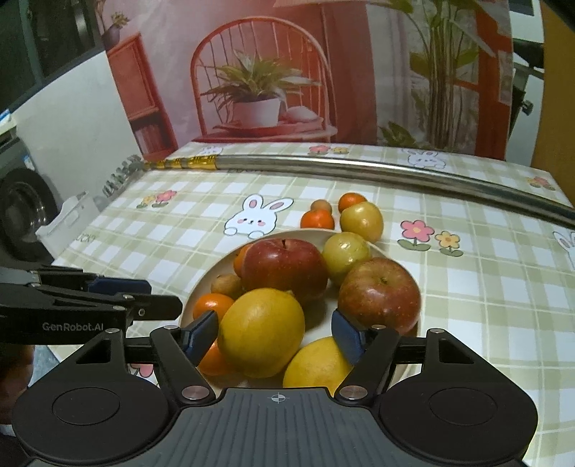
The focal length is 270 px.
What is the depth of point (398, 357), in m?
0.09
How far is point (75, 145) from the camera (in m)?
1.09
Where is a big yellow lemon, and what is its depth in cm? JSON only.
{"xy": [262, 330], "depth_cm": 14.1}
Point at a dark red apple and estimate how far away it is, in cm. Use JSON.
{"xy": [287, 266], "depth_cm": 19.8}
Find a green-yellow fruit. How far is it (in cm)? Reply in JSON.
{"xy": [345, 255], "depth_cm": 22.0}
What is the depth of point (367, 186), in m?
0.37
